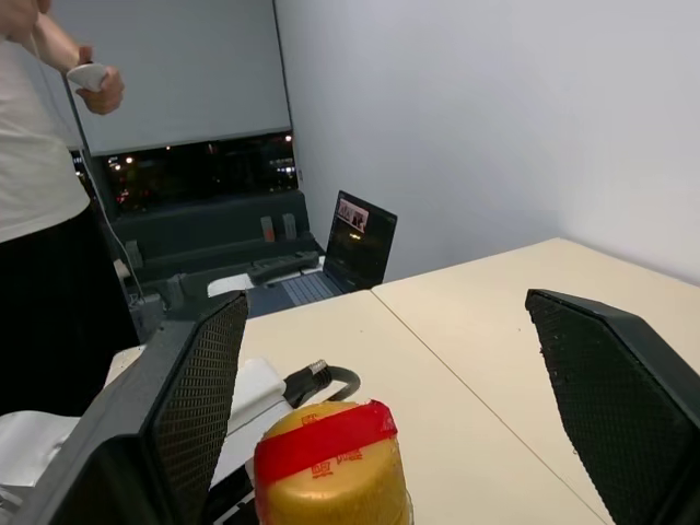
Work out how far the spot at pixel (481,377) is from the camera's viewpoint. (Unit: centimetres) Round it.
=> 47 centimetres
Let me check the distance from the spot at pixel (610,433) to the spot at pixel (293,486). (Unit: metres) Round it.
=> 0.06 metres
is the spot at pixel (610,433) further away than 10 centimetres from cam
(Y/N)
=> N
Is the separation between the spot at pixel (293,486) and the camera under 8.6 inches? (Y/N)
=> Y
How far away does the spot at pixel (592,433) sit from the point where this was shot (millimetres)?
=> 79 millimetres
